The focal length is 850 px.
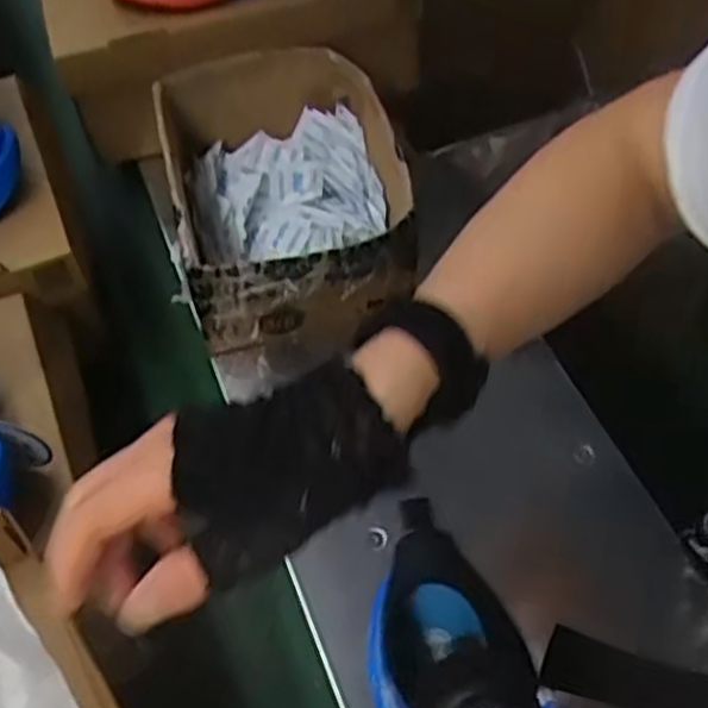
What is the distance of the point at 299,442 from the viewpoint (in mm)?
310

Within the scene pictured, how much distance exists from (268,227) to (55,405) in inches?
8.98

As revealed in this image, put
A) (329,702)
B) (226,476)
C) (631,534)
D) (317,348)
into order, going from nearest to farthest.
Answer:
(226,476), (329,702), (631,534), (317,348)

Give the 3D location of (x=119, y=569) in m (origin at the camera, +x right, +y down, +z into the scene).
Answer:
(-0.096, 0.088, 0.353)

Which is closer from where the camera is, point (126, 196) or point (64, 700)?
point (64, 700)

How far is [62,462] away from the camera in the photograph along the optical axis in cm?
49.0

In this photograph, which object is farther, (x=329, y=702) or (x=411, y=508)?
(x=329, y=702)

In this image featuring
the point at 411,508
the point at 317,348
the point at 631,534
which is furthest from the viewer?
the point at 317,348

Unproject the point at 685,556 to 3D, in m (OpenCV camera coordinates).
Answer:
(0.218, 0.133, 0.558)

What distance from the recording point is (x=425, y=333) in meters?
0.35

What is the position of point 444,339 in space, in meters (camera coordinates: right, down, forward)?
(0.037, -0.006, 0.351)

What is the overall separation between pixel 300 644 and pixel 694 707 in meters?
0.23

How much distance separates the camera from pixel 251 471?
308 millimetres

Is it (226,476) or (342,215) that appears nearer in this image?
(226,476)

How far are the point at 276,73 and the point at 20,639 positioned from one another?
48.9 cm

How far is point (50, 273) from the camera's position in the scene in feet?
1.88

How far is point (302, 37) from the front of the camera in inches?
27.02

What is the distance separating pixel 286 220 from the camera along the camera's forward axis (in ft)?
2.19

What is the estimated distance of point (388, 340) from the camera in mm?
334

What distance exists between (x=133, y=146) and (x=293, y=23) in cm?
16.6

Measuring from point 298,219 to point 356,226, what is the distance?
0.05 metres

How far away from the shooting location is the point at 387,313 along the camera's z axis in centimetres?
35.3

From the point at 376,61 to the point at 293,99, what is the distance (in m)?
0.10
